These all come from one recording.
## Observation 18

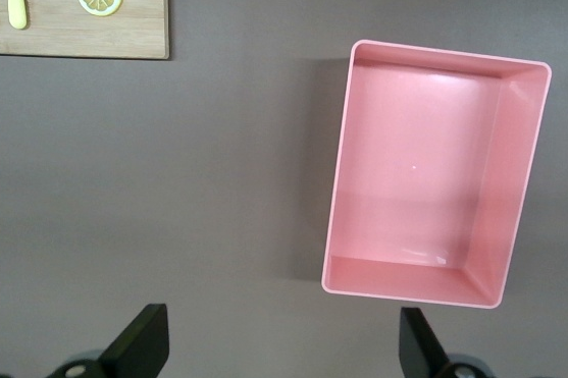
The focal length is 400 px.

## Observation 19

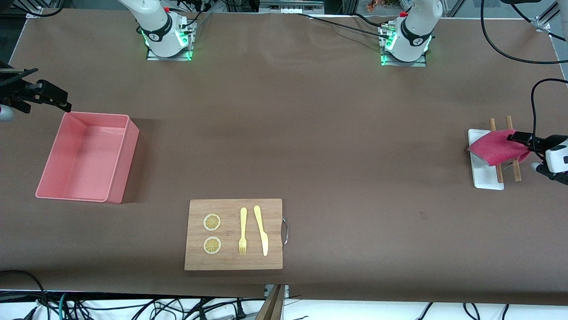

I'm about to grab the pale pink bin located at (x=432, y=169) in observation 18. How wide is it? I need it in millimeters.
254 mm
